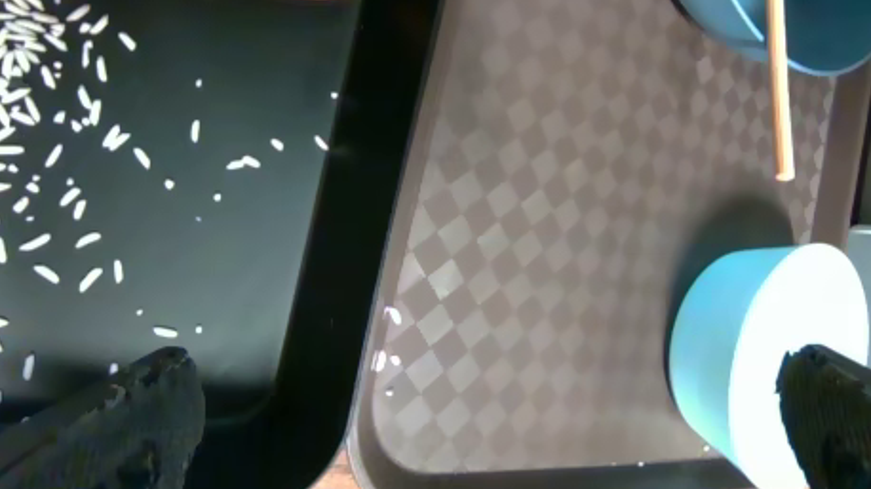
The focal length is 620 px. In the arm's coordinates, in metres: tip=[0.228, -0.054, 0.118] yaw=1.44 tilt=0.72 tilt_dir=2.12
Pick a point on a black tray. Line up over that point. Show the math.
Black tray: at (284, 46)
Going straight down, the gripper lands at: (266, 256)
Error right in the picture: about 0.005 m
Error up in the picture: about 0.066 m
Picture right, in the arm's axes = (cos(yaw), sin(yaw)) = (cos(1.44), sin(1.44)) = (0.130, 0.991)
Picture up, in the arm's axes = (-sin(yaw), cos(yaw)) = (-0.991, 0.130)
Move = error right * picture right + error up * picture up = 0.005 * (0.130, 0.991) + 0.066 * (-0.991, 0.130) = (-0.065, 0.014) m
Goal = tip + move = (0.228, -0.054) + (-0.065, 0.014) = (0.163, -0.040) m
Length of the move = sqrt((-0.065)^2 + 0.014^2) = 0.066 m
Lined up already (within 0.02 m)? 0.066 >= 0.02, so no
